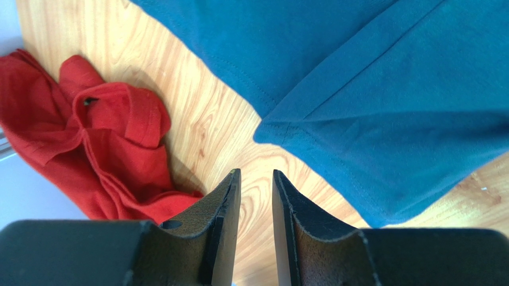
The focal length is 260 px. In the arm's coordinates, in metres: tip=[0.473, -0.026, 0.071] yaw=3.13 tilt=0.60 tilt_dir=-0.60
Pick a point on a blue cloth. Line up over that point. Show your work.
Blue cloth: at (370, 78)
Spot straight below the gripper: (293, 139)
Gap right in the picture ~ 0.041 m
Gap up in the picture ~ 0.051 m
Picture right, in the arm's axes = (cos(yaw), sin(yaw)) = (cos(3.13), sin(3.13)) = (-1.000, 0.012)
Picture up, in the arm's axes = (-sin(yaw), cos(yaw)) = (-0.012, -1.000)
Move = gap right * picture right + gap up * picture up = 0.041 * (-1.000, 0.012) + 0.051 * (-0.012, -1.000) = (-0.042, -0.051) m
Target = tip + move = (0.473, -0.026) + (-0.042, -0.051) = (0.431, -0.077) m
Length of the move = sqrt((-0.042)**2 + (-0.051)**2) = 0.066 m
Lined up already (within 0.02 m)? 0.066 >= 0.02, so no
